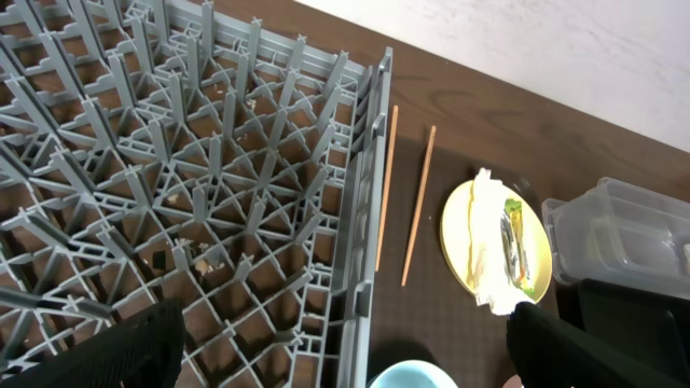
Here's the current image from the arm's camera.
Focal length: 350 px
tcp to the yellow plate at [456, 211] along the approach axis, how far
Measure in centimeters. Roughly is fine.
around 36 cm
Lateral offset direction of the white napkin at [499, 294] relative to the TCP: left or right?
right
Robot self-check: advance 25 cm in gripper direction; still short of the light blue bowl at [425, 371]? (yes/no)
no
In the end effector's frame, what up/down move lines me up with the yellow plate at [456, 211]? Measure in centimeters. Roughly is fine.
down 17 cm
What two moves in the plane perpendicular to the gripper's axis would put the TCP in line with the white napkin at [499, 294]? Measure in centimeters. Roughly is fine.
right 19 cm and down 23 cm
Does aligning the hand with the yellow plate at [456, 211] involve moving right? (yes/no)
yes
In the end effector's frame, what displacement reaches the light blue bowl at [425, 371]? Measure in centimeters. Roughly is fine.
right 8 cm, down 25 cm and forward 17 cm
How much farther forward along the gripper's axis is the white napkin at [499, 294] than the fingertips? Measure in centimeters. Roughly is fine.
around 26 cm
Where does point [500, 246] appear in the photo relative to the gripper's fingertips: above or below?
above
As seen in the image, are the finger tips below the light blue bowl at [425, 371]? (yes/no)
no
